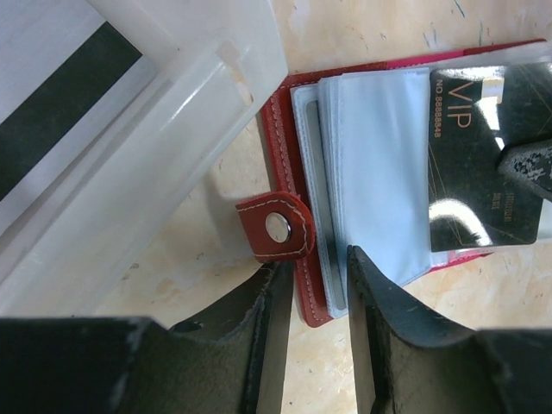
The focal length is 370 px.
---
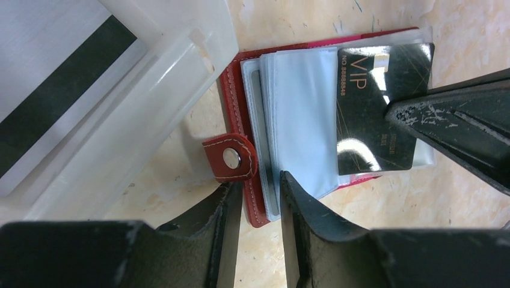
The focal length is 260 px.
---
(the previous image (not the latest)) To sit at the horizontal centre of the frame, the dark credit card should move left.
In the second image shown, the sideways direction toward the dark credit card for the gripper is right.
